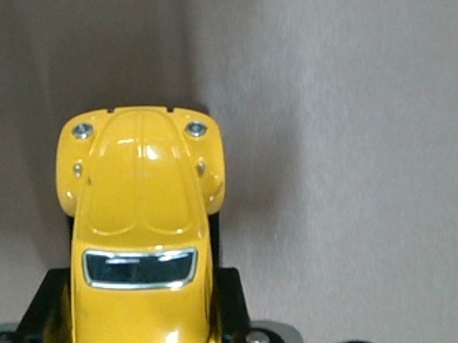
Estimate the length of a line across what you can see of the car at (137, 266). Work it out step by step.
Physical span ~ 3.5 cm
Endpoints: (70, 266), (213, 266)
Span in pixels = 213 - 70 = 143 px
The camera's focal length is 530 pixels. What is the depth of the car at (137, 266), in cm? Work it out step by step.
Depth = focal length * physical span / span in pixels = 530 * 3.5 / 143 = 13.0 cm
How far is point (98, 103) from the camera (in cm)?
16.2
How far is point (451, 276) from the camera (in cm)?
17.2
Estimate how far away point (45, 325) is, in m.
0.126
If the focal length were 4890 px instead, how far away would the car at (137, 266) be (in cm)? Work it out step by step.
Depth = focal length * physical span / span in pixels = 4890 * 3.5 / 143 = 119.7 cm
